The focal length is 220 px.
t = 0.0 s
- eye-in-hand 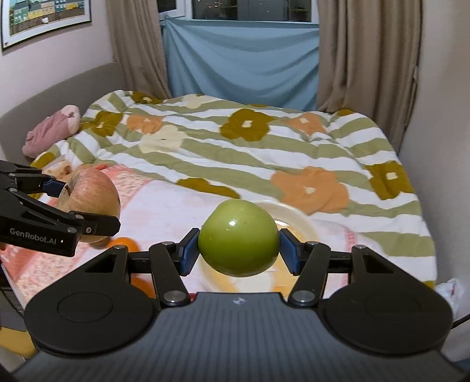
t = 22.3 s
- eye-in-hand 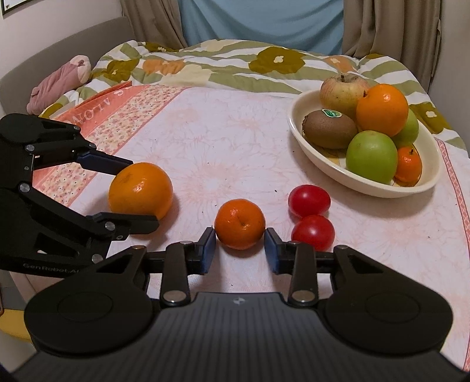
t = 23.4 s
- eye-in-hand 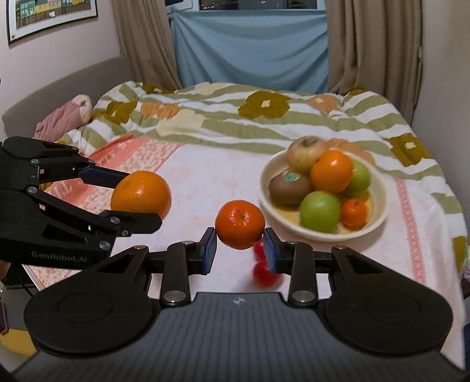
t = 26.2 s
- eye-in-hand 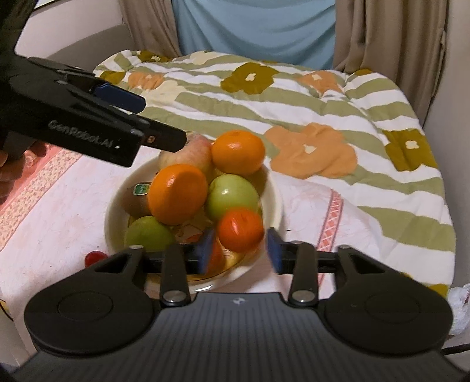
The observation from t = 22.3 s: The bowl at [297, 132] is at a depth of 201 mm.
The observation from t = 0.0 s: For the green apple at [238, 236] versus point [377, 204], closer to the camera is the green apple at [238, 236].
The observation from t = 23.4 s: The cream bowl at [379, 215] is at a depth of 245 mm.
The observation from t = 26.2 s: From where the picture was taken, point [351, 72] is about 935 mm away.
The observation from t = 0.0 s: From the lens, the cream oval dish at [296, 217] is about 364 mm away.
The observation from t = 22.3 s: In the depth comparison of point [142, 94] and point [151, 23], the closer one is point [142, 94].
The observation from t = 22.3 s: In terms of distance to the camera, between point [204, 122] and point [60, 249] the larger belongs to point [204, 122].
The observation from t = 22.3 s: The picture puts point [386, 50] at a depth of 819 mm.
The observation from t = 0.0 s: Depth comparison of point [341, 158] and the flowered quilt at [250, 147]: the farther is the flowered quilt at [250, 147].
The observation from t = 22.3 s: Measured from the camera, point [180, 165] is 235 mm away.
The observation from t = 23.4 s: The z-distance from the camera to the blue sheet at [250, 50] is 1347 mm.
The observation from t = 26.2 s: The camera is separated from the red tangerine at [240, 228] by 134 mm.
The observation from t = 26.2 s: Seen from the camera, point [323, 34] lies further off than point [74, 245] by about 801 mm.
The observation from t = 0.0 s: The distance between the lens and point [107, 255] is 79 mm.
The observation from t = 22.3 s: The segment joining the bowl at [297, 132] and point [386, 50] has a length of 1175 mm.
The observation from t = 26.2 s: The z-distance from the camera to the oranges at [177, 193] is 180 mm.
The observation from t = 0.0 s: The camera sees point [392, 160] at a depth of 788 mm.
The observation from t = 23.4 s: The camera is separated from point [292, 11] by 1089 mm.
